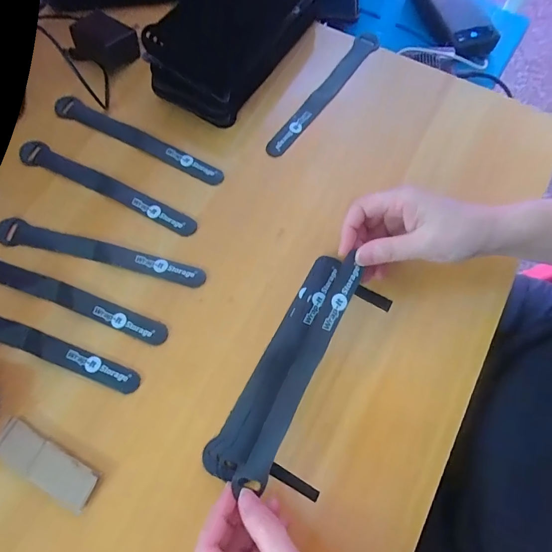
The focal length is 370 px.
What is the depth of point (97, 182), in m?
0.365
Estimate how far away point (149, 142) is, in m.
0.383
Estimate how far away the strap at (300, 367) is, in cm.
28.3
